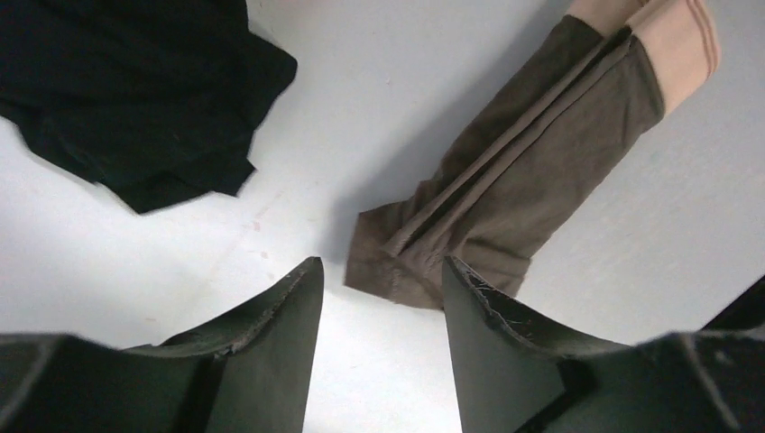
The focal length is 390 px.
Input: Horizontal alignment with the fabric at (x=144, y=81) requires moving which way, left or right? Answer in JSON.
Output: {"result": "left"}
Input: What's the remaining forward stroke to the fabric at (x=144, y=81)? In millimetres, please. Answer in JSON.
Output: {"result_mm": 92}
